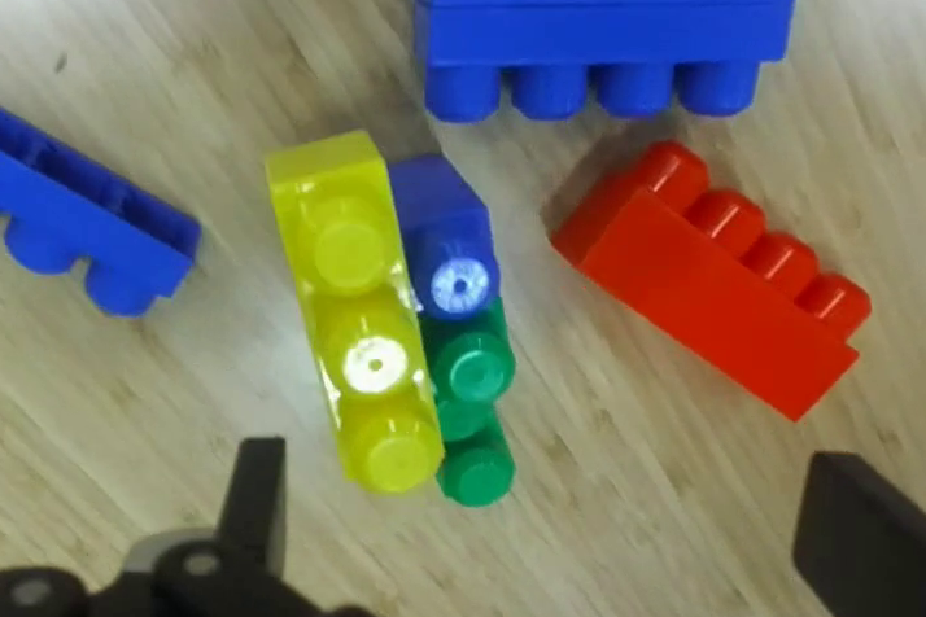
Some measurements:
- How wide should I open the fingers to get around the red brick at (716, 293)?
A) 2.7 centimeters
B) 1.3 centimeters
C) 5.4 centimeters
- C)
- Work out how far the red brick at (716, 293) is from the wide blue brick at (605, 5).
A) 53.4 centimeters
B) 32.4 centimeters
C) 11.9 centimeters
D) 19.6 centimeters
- C)
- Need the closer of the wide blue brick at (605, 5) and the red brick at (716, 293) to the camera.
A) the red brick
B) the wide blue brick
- B)
